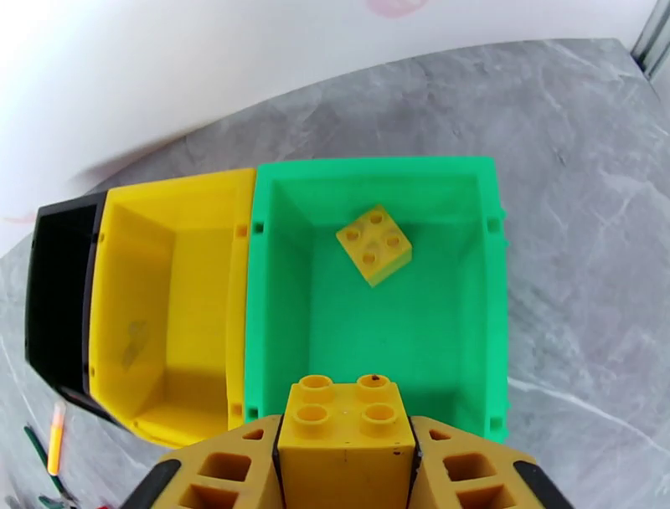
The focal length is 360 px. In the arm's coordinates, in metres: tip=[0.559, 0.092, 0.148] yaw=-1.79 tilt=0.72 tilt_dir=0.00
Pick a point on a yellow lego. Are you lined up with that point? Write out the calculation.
Yellow lego: pixel (348, 423)
Spot straight below the gripper: (352, 432)
Gap right in the image ~ 0.001 m
Gap up in the image ~ 0.005 m
Image right, in the arm's axes = (cos(yaw), sin(yaw)) = (cos(-1.79), sin(-1.79)) = (-0.217, -0.976)
Image up, in the arm's axes = (-sin(yaw), cos(yaw)) = (0.976, -0.217)
Move = gap right * image right + gap up * image up = 0.001 * (-0.217, -0.976) + 0.005 * (0.976, -0.217) = (0.005, -0.002) m
Goal = tip + move = (0.559, 0.092) + (0.005, -0.002) = (0.564, 0.090) m
Length of the move = sqrt(0.005**2 + (-0.002)**2) = 0.005 m
Lined up (within 0.02 m)? 0.005 < 0.02, so yes
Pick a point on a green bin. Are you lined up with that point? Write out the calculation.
Green bin: pixel (285, 276)
Spot straight below the gripper: (352, 432)
Gap right in the image ~ -0.050 m
Gap up in the image ~ 0.060 m
Image right, in the arm's axes = (cos(yaw), sin(yaw)) = (cos(-1.79), sin(-1.79)) = (-0.217, -0.976)
Image up, in the arm's axes = (-sin(yaw), cos(yaw)) = (0.976, -0.217)
Move = gap right * image right + gap up * image up = -0.050 * (-0.217, -0.976) + 0.060 * (0.976, -0.217) = (0.069, 0.036) m
Goal = tip + move = (0.559, 0.092) + (0.069, 0.036) = (0.628, 0.128) m
Length of the move = sqrt(0.069**2 + 0.036**2) = 0.078 m
Lined up (within 0.02 m)? 0.078 >= 0.02, so no
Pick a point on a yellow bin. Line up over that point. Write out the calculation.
Yellow bin: pixel (168, 285)
Spot straight below the gripper: (352, 432)
Gap right in the image ~ -0.170 m
Gap up in the image ~ 0.065 m
Image right, in the arm's axes = (cos(yaw), sin(yaw)) = (cos(-1.79), sin(-1.79)) = (-0.217, -0.976)
Image up, in the arm's axes = (-sin(yaw), cos(yaw)) = (0.976, -0.217)
Move = gap right * image right + gap up * image up = -0.170 * (-0.217, -0.976) + 0.065 * (0.976, -0.217) = (0.100, 0.152) m
Goal = tip + move = (0.559, 0.092) + (0.100, 0.152) = (0.659, 0.244) m
Length of the move = sqrt(0.100**2 + 0.152**2) = 0.182 m
Lined up to begin with (within 0.02 m)? 0.182 >= 0.02, so no
